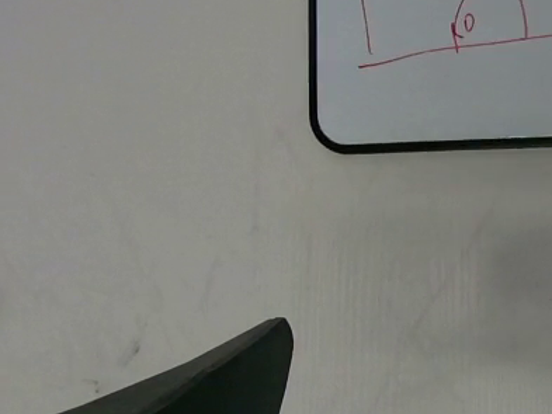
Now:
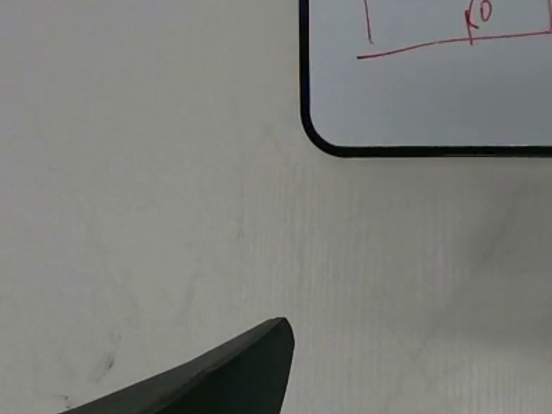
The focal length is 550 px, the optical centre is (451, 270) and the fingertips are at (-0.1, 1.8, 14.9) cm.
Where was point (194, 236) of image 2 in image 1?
[214, 230]
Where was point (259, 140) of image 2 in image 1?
[272, 141]
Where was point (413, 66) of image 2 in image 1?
[407, 73]
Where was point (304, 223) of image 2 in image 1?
[311, 216]
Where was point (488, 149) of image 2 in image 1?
[474, 142]
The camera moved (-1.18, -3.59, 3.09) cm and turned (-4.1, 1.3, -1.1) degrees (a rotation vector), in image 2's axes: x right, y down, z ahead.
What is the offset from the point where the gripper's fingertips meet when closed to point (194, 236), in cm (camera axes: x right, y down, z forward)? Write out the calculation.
In image 1: (214, 230)
Lens distortion: small
Without the rotation = (214, 230) rotated by (4.1, -1.3, 1.1) degrees = (198, 185)
Parallax in y = 185 - 236 = -51 px
Pixels from centre = 185 - 270 = -85 px
Depth = (focal length × move down - pixels from centre × move ahead) / parallax = (550 × (-3.59) - (-85) × 3.09) / (-51) = (-1974.5 - (-262.65)) / (-51) = -1711.85 / (-51) = 33.6 cm
Right of the camera = (x - centre x) × depth / focal length = (194 - 451) × 33.6 / 550 = -15.7 cm
Down from the camera = (y - centre y) × depth / focal length = (236 - 270) × 33.6 / 550 = -2.1 cm
Offset = (right, down, depth) - fingertips = (-15.7, -2.1, 33.6) - (-0.1, 1.8, 14.9) = (-15.6, -3.9, 18.7) cm
Would the fingertips close on that exact spot? no
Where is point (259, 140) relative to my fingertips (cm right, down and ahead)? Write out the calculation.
In image 1: (272, 141)
Lens distortion: small
Without the rotation = (272, 141) rotated by (4.1, -1.3, 1.1) degrees = (257, 94)
Parallax in y = 94 - 140 = -46 px
Pixels from centre = 94 - 270 = -176 px
Depth = (focal length × move down - pixels from centre × move ahead) / parallax = (550 × (-3.59) - (-176) × 3.09) / (-46) = (-1974.5 - (-543.84)) / (-46) = -1430.66 / (-46) = 31.1 cm
Right of the camera = (x - centre x) × depth / focal length = (259 - 451) × 31.1 / 550 = -10.9 cm
Down from the camera = (y - centre y) × depth / focal length = (140 - 270) × 31.1 / 550 = -7.4 cm
Offset = (right, down, depth) - fingertips = (-10.9, -7.4, 31.1) - (-0.1, 1.8, 14.9) = (-10.8, -9.2, 16.2) cm
Would the fingertips close on that exact spot? no
